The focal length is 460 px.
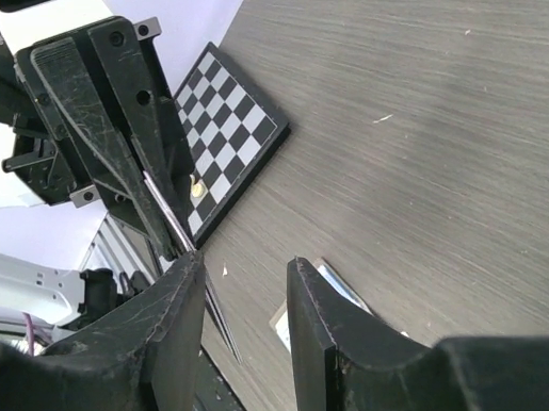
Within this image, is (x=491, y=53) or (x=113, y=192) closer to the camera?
(x=113, y=192)

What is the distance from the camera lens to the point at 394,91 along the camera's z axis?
0.538 metres

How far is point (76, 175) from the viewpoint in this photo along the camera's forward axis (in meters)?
0.273

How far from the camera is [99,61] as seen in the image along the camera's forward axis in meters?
0.233

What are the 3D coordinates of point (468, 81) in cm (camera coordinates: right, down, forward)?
(19.7, -12.7, 47.7)

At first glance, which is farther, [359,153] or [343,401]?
[359,153]

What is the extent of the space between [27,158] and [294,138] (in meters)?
0.358

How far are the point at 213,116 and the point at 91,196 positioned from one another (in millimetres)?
487

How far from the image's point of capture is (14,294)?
53.6 centimetres

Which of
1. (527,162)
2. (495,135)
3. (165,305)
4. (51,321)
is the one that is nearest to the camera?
(165,305)

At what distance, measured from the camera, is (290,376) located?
20.38 inches

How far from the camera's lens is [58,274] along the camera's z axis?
0.597 m

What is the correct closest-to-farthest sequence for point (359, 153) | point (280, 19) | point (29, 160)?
point (29, 160)
point (359, 153)
point (280, 19)

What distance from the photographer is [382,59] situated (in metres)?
0.567

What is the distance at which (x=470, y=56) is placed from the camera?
484mm

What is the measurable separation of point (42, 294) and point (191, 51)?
530mm

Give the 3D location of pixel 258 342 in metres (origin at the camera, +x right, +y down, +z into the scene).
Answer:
(-0.020, 0.168, 0.566)

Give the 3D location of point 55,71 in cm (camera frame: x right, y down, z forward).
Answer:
(-10.9, -6.6, 22.3)

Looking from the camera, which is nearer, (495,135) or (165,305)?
(165,305)

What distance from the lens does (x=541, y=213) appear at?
395 millimetres

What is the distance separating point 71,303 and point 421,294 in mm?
436

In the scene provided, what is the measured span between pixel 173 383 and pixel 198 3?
872mm

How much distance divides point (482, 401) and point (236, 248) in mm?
618
